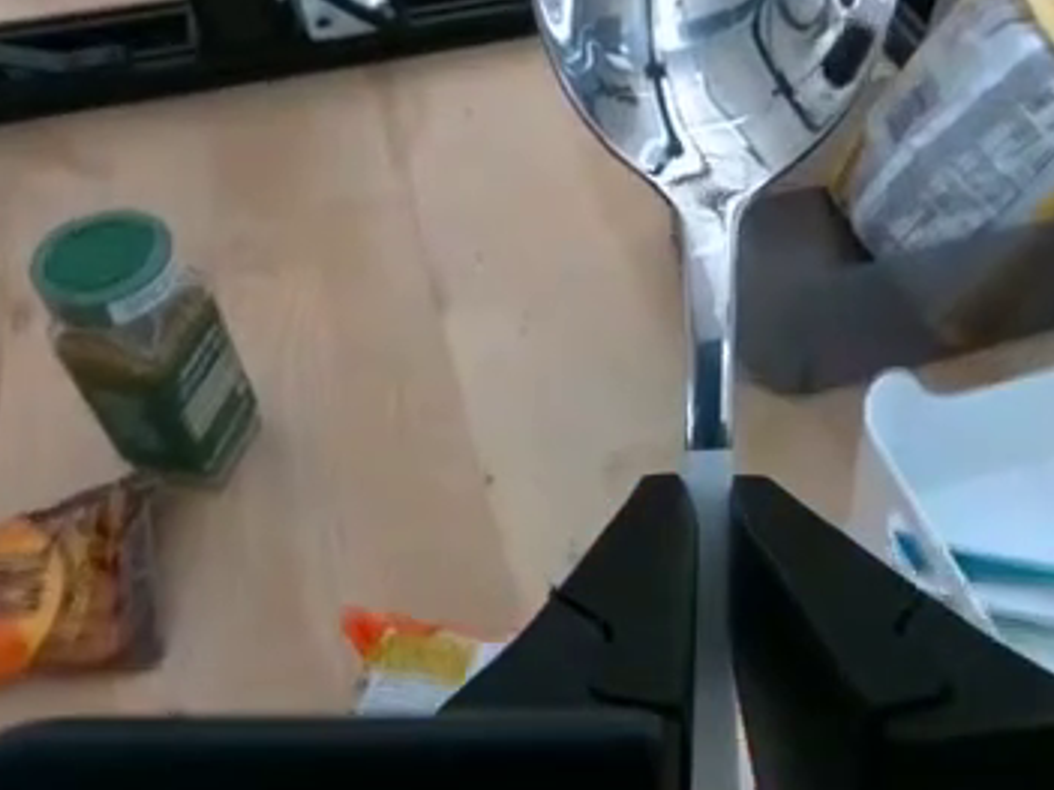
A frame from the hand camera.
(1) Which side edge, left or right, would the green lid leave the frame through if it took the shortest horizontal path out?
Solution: left
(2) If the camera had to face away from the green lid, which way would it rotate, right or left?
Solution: right
